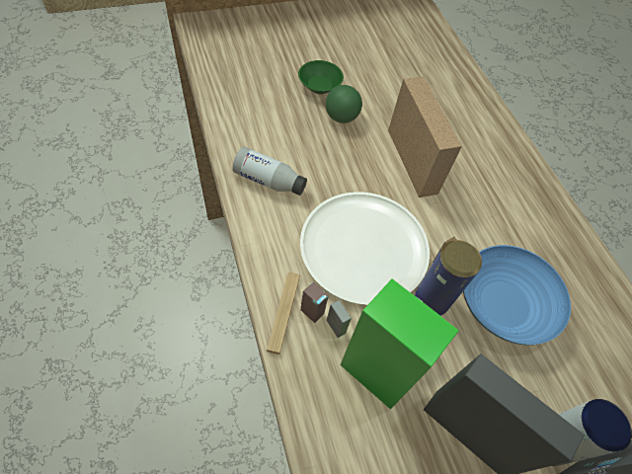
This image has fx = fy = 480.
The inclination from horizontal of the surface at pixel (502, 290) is 0°.
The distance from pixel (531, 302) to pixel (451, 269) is 21.1 centimetres.
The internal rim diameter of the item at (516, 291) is 15.0 centimetres.
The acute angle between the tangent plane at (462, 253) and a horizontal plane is 0°.
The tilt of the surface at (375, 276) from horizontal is 0°.
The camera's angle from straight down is 32°.
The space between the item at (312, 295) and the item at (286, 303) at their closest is 1.3 centimetres.
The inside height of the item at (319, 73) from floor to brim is 2.1 centimetres.
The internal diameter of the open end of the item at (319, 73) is 7.9 centimetres.
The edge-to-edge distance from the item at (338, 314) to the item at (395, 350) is 2.2 centimetres.
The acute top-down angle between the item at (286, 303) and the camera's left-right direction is 78°.
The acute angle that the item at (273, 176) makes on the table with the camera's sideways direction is 25°.
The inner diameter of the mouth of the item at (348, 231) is 19.0 centimetres.
